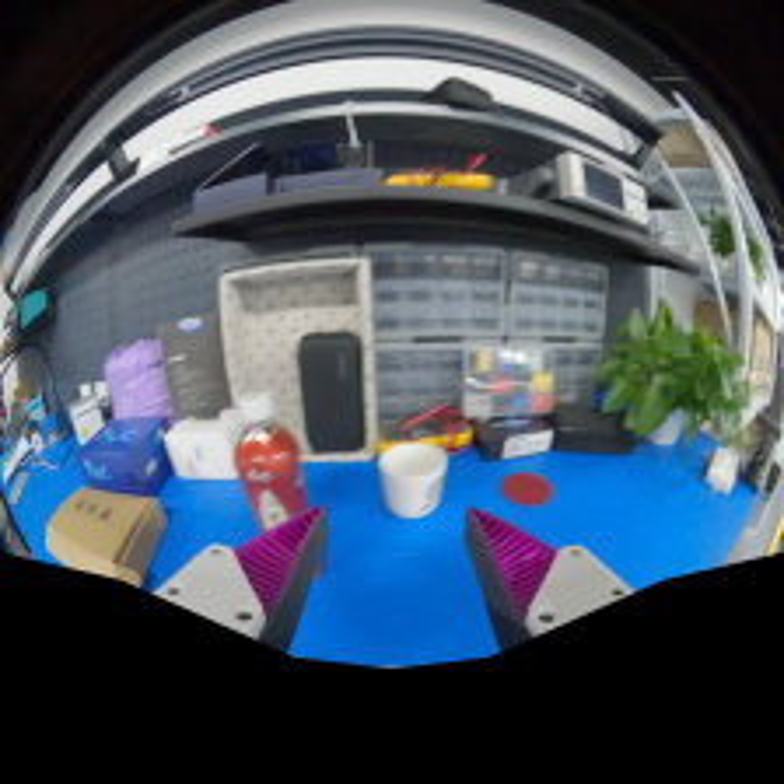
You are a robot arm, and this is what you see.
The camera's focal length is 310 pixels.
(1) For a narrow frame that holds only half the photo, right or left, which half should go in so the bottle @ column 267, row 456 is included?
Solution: Left.
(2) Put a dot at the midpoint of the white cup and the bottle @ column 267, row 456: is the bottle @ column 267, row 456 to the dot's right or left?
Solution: Left.
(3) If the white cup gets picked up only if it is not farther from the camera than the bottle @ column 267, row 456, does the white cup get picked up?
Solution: No.
